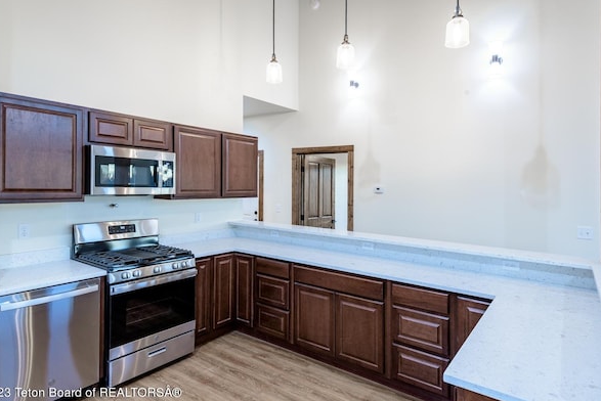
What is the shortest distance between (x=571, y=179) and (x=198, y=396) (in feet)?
13.5

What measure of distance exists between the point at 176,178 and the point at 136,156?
464 mm

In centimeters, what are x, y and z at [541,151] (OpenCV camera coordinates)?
(265, -54, 387)

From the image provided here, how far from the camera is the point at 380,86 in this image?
487 centimetres

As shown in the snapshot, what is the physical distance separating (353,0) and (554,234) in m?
4.01

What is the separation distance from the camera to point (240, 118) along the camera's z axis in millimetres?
4469

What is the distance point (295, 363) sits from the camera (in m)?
2.99

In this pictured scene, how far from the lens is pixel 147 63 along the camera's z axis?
345 centimetres

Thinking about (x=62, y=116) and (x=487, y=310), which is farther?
(x=62, y=116)

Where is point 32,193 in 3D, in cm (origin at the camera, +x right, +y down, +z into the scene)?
(-182, -5, 238)

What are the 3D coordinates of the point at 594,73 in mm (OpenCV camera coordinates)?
(2991, -1299, 3569)

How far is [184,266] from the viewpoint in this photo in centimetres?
299

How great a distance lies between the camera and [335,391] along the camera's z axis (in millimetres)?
2607

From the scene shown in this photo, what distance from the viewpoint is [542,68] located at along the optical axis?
3819 mm

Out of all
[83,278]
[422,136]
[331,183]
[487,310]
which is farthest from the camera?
[331,183]

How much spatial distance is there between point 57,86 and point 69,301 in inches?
67.6

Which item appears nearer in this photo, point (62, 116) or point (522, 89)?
point (62, 116)

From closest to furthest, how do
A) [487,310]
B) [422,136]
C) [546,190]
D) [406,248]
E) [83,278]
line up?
[487,310], [83,278], [406,248], [546,190], [422,136]

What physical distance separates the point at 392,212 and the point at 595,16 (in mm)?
2960

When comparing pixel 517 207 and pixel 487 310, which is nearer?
pixel 487 310

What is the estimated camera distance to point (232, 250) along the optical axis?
353 centimetres

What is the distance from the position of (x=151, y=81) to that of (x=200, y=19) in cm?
102

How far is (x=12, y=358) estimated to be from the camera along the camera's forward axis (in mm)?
2118
